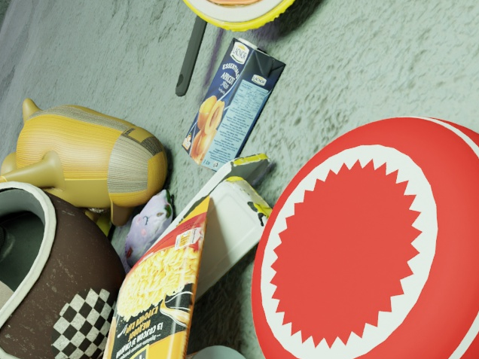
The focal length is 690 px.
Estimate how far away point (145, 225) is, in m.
0.813
